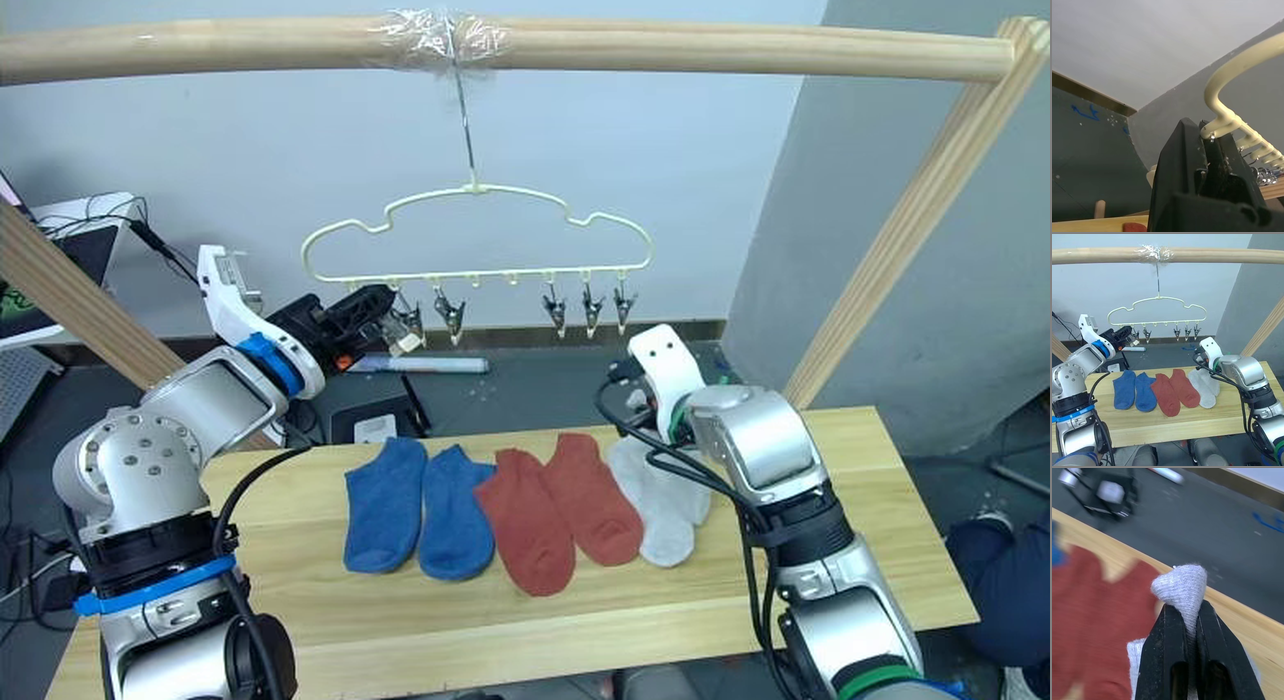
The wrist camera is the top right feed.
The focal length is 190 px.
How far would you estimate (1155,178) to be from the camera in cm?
7.1

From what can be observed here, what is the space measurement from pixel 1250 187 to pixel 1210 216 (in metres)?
0.020

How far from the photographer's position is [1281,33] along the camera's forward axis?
0.207ft

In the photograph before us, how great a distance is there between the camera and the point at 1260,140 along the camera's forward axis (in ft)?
0.316

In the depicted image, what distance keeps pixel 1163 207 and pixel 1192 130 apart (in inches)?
1.16

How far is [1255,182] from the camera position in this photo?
0.208 feet

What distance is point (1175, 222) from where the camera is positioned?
0.150ft

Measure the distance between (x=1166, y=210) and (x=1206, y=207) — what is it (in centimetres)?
1.1

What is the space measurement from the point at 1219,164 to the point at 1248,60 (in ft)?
0.124

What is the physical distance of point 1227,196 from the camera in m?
0.064

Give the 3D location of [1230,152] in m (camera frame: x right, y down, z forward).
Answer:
(0.024, 0.014, 0.070)

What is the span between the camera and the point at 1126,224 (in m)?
0.348

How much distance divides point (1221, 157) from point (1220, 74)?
0.030 metres

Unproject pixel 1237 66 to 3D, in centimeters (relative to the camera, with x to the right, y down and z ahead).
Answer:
(2.5, -1.8, 6.6)

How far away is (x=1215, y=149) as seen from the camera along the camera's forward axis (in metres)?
0.071

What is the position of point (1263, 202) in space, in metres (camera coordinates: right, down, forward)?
(0.031, 0.028, 0.060)

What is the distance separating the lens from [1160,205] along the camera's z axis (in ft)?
0.207
